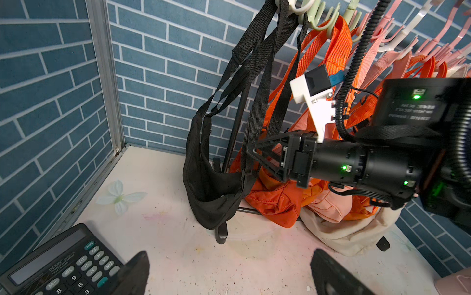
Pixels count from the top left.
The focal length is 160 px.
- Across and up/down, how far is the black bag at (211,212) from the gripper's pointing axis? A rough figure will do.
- Left: 4 cm; down: 18 cm.
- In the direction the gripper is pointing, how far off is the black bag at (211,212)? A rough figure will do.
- 22 cm.
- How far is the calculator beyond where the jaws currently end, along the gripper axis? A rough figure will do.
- 12 cm.
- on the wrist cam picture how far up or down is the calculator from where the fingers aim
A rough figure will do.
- Down: 21 cm.
